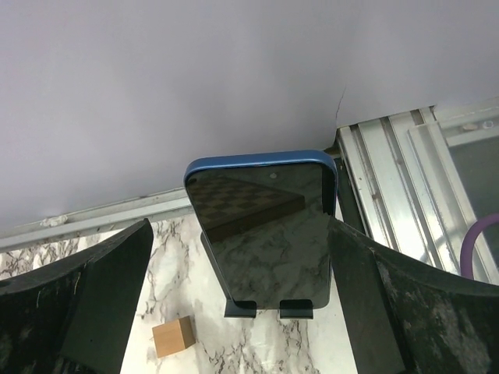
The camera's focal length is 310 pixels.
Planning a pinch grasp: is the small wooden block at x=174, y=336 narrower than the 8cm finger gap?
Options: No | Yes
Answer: Yes
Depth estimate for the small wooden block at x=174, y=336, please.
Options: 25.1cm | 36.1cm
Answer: 25.1cm
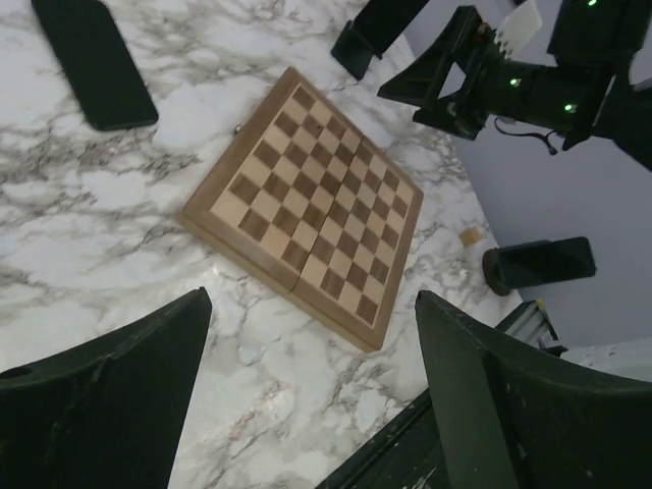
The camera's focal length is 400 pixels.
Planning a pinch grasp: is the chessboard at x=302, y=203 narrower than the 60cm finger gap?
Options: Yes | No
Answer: Yes
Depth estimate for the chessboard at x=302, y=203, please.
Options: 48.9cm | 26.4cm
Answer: 48.9cm
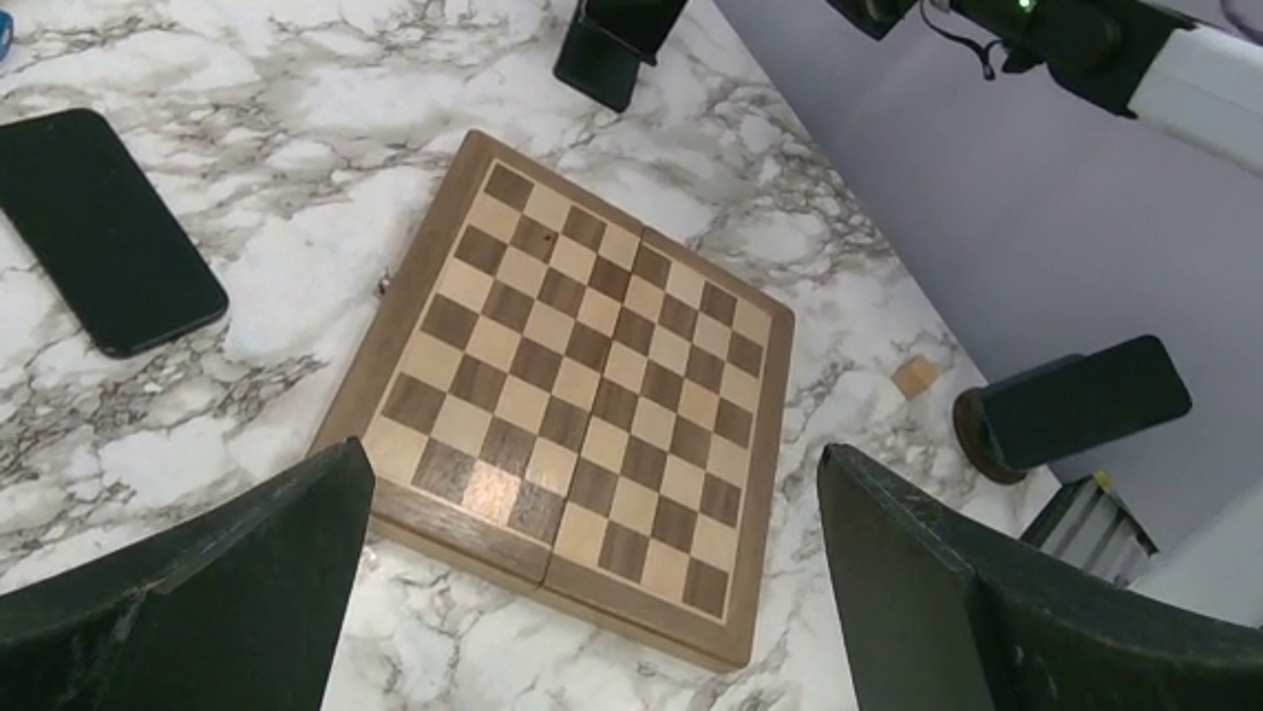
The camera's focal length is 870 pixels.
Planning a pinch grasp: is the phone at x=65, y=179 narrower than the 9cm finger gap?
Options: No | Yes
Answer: Yes
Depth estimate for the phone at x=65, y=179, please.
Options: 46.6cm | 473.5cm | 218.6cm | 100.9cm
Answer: 46.6cm
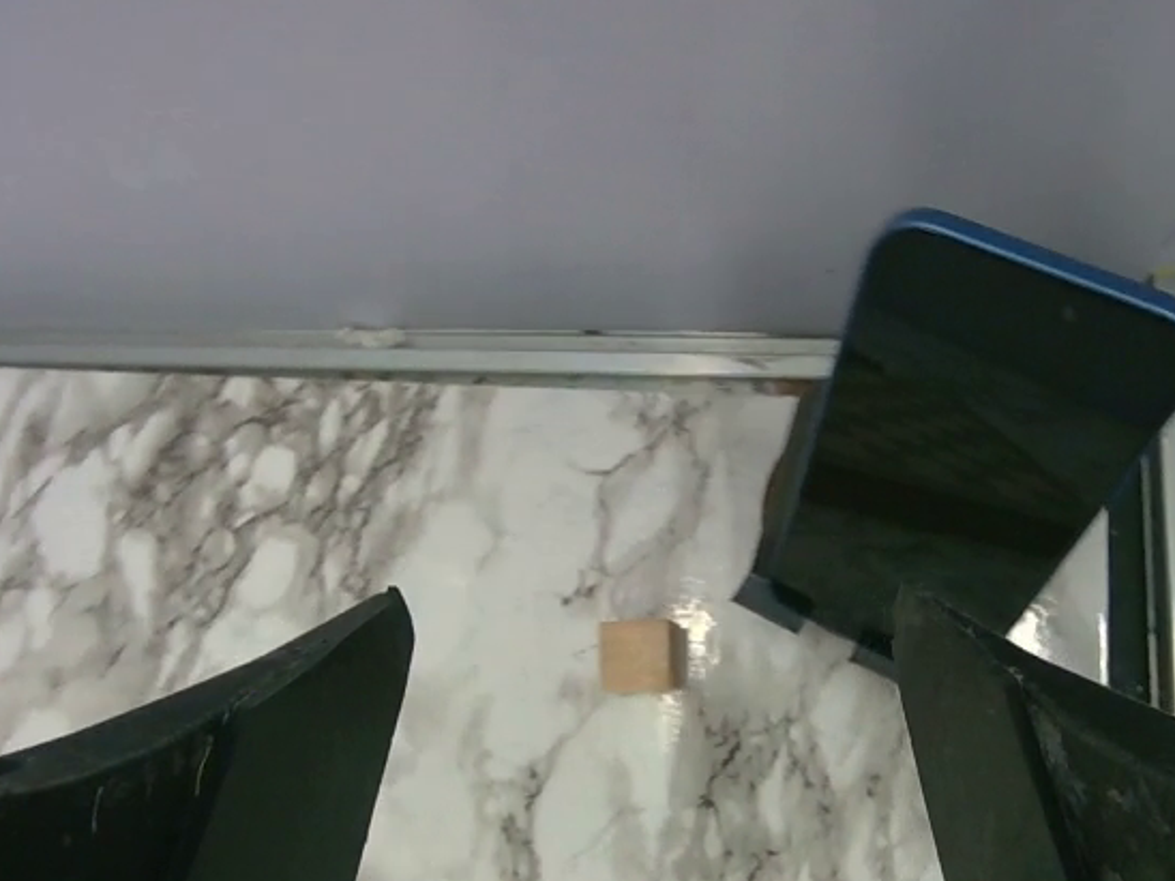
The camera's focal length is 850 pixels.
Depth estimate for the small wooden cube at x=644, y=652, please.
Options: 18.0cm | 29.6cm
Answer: 29.6cm
